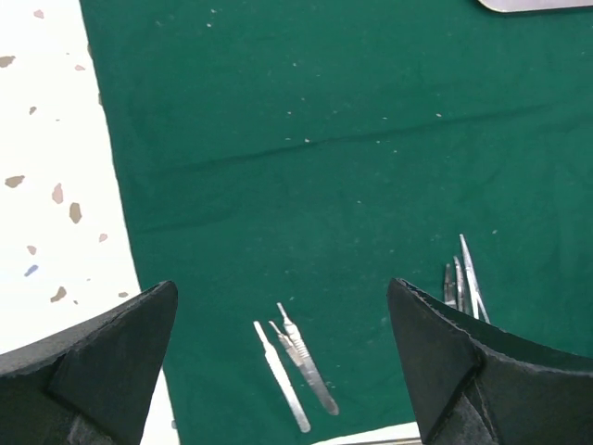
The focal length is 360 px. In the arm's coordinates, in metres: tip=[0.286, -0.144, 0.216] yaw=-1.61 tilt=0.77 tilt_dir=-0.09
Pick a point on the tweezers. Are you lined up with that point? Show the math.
Tweezers: pixel (291, 340)
Where the gripper would land if lowered vertically: (280, 235)
Gap right in the picture ≈ 0.010 m
Gap up in the picture ≈ -0.104 m
Picture right, in the arm's axes = (cos(yaw), sin(yaw)) = (cos(-1.61), sin(-1.61)) = (-0.039, -0.999)
Picture up, in the arm's axes = (-sin(yaw), cos(yaw)) = (0.999, -0.039)
Move = gap right × picture right + gap up × picture up = 0.010 × (-0.039, -0.999) + (-0.104) × (0.999, -0.039) = (-0.104, -0.006) m
New position = tip + move = (0.286, -0.144) + (-0.104, -0.006) = (0.182, -0.150) m
Distance to move = √((-0.104)² + (-0.006)²) = 0.104 m
Lined up (within 0.02 m)? 0.104 ≥ 0.02, so no
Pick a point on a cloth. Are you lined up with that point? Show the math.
Cloth: pixel (309, 148)
Where the gripper would land if lowered vertically: (280, 235)
Gap right in the picture ≈ 0.028 m
Gap up in the picture ≈ 0.083 m
Picture right, in the arm's axes = (cos(yaw), sin(yaw)) = (cos(-1.61), sin(-1.61)) = (-0.039, -0.999)
Picture up, in the arm's axes = (-sin(yaw), cos(yaw)) = (0.999, -0.039)
Move = gap right × picture right + gap up × picture up = 0.028 × (-0.039, -0.999) + 0.083 × (0.999, -0.039) = (0.082, -0.031) m
New position = tip + move = (0.286, -0.144) + (0.082, -0.031) = (0.368, -0.175) m
Distance to move = √(0.082² + (-0.031)²) = 0.088 m
Lined up (within 0.02 m)? 0.088 ≥ 0.02, so no
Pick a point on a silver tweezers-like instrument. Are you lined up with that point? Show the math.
Silver tweezers-like instrument: pixel (272, 357)
Where the gripper would land if lowered vertically: (280, 235)
Gap right in the picture ≈ -0.008 m
Gap up in the picture ≈ -0.120 m
Picture right, in the arm's axes = (cos(yaw), sin(yaw)) = (cos(-1.61), sin(-1.61)) = (-0.039, -0.999)
Picture up, in the arm's axes = (-sin(yaw), cos(yaw)) = (0.999, -0.039)
Move = gap right × picture right + gap up × picture up = -0.008 × (-0.039, -0.999) + (-0.120) × (0.999, -0.039) = (-0.120, 0.013) m
New position = tip + move = (0.286, -0.144) + (-0.120, 0.013) = (0.166, -0.131) m
Distance to move = √((-0.120)² + 0.013²) = 0.121 m
Lined up (within 0.02 m)? 0.121 ≥ 0.02, so no
